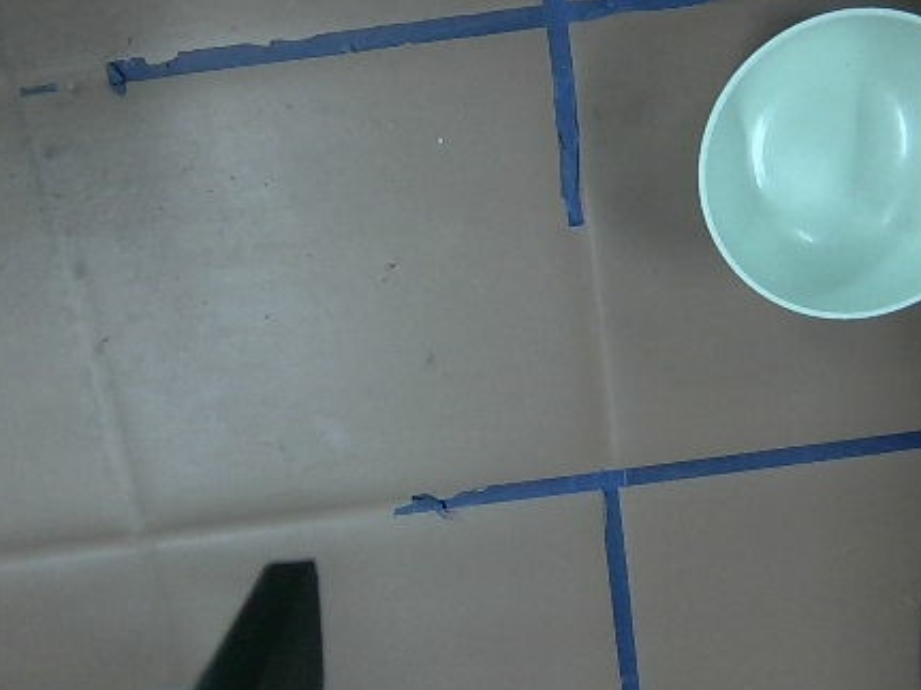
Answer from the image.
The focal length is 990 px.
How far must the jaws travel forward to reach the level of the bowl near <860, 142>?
approx. 0.316 m

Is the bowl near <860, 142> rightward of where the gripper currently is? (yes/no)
yes

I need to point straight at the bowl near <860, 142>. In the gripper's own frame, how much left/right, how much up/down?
right by 0.137 m, up by 0.067 m

